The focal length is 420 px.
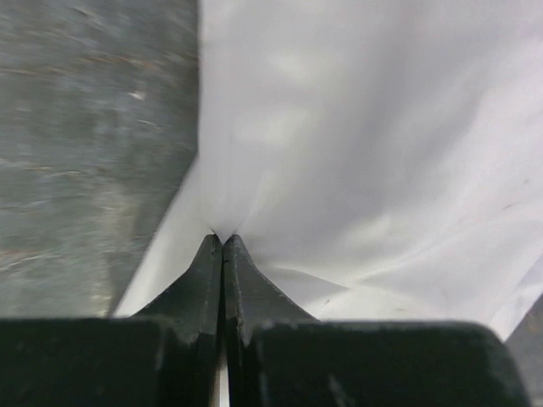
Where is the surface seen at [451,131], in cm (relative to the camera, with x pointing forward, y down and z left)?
(19.2, -3.2, -7.9)

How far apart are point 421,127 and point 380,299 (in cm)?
9.2

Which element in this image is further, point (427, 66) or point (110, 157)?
point (427, 66)

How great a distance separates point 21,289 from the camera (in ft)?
0.521

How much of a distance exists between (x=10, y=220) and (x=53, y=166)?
0.089 ft

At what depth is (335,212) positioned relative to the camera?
0.615 feet

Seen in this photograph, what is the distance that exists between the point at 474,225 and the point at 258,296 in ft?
0.580

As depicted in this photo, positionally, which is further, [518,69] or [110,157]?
[518,69]

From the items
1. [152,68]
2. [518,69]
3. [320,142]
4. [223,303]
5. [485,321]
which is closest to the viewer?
[223,303]

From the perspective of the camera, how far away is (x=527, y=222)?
0.243 meters

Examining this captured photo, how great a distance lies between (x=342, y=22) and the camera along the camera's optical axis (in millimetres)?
154

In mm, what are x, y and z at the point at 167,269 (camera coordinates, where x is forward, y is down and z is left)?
(181, 29, 46)

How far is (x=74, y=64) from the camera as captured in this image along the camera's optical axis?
130 millimetres

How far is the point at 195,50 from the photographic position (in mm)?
143

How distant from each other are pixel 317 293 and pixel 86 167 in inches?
4.78

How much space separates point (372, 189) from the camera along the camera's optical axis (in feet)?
0.624

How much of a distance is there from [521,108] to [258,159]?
5.14 inches

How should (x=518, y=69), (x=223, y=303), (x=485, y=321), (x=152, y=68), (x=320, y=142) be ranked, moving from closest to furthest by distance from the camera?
(x=223, y=303) < (x=152, y=68) < (x=320, y=142) < (x=518, y=69) < (x=485, y=321)

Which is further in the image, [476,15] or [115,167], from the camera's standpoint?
[476,15]

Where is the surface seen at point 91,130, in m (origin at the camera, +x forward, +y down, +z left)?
(0.141, -0.026, 0.064)

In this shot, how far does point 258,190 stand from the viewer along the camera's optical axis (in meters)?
0.169

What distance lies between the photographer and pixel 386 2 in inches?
6.17

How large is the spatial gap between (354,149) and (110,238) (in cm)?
10.7
